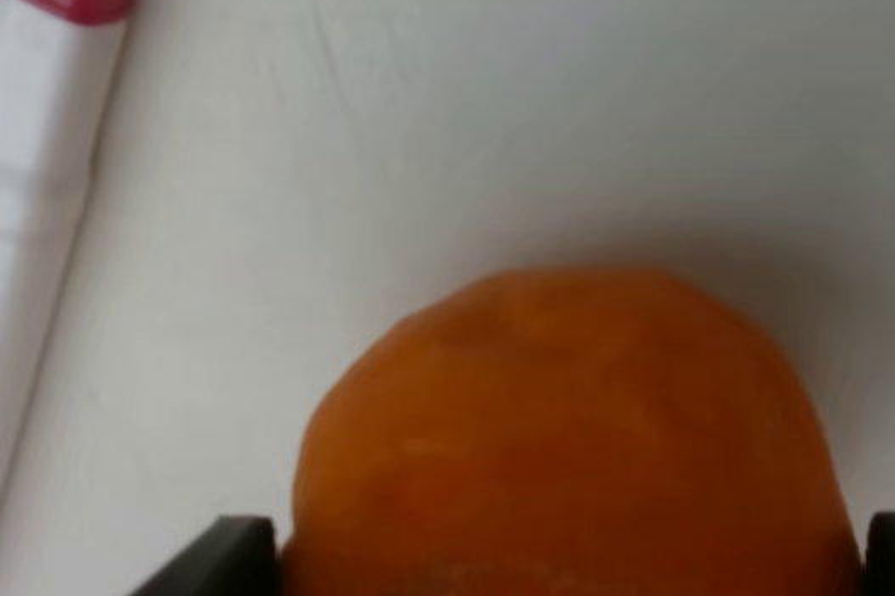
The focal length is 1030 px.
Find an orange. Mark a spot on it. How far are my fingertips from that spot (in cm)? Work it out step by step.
Where the fingertips would meet: at (569, 563), depth ≈ 12.0 cm
Orange: at (561, 489), depth ≈ 10.5 cm
Forward = object depth - fingertip depth = 10.5 - 12.0 = -1.5 cm
Right of the fingertips ≈ -0.1 cm
Down from the fingertips ≈ -1.1 cm
Distance = √(forward² + right² + down²) = √((-1.5)² + (-0.1)² + (-1.1)²) = 1.9 cm
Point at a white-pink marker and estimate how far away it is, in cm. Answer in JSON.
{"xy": [43, 150], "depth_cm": 14.3}
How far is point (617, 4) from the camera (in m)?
0.14
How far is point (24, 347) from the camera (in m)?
0.16
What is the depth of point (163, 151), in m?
0.15
